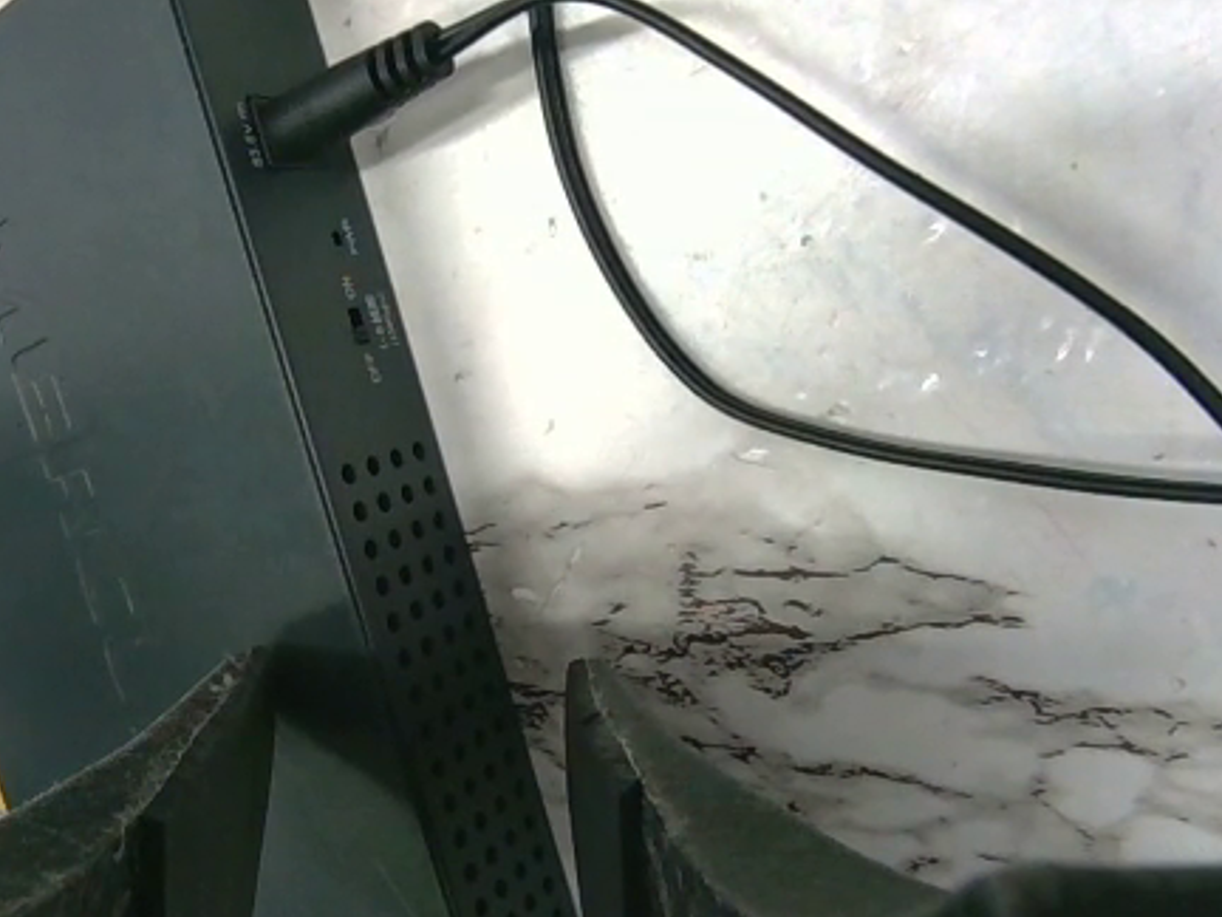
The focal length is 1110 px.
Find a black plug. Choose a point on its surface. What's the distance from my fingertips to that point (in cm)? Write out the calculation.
Where the fingertips would meet: at (429, 685), depth ≈ 14.9 cm
Black plug: at (366, 86), depth ≈ 13.1 cm
Ahead = object depth - fingertip depth = 13.1 - 14.9 = -1.8 cm
Right of the fingertips ≈ -0.7 cm
Down from the fingertips ≈ -7.3 cm
Distance = sqrt(ahead^2 + right^2 + down^2) = sqrt((-1.8)^2 + (-0.7)^2 + (-7.3)^2) = 7.6 cm
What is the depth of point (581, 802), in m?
0.128
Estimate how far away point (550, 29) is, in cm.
13.1
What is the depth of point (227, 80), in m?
0.135
